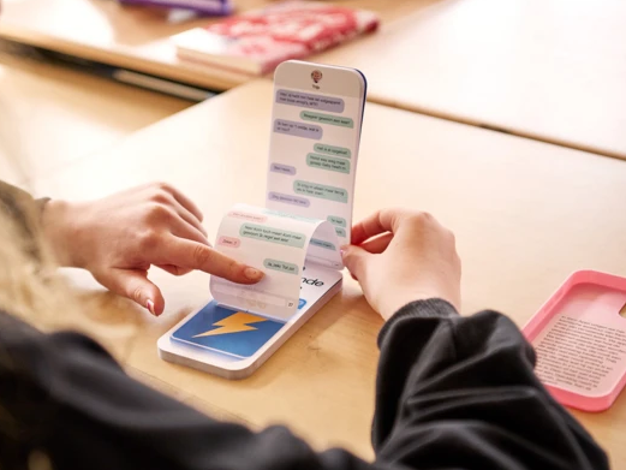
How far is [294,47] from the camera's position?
1.53m

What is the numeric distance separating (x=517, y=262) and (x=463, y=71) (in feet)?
1.91

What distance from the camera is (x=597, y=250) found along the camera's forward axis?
1.01m

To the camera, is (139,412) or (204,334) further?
(204,334)

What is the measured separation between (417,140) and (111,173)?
1.38 feet

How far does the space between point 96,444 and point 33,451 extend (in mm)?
30

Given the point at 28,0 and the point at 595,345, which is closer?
the point at 595,345

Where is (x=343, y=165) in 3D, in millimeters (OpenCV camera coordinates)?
(30, -71, 932)

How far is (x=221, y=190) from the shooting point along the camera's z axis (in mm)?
1142

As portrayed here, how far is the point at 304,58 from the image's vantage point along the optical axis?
154cm

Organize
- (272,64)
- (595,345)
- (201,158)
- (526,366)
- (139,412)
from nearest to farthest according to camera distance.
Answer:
(139,412) < (526,366) < (595,345) < (201,158) < (272,64)

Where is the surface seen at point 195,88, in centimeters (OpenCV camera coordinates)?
(-20, -25, 157)

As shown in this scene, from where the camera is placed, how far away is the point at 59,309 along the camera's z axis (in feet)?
2.11

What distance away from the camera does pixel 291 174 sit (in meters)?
0.97

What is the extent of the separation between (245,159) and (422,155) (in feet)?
0.77

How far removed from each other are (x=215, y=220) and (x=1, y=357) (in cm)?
63

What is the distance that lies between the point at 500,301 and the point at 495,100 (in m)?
0.54

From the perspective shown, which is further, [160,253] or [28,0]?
[28,0]

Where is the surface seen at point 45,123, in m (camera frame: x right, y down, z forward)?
(-0.43, -0.18, 1.45)

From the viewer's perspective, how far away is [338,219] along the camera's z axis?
95 centimetres

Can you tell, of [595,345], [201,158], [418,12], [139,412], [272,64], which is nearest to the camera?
[139,412]

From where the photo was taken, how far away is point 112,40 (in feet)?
5.37

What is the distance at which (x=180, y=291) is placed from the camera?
3.08ft
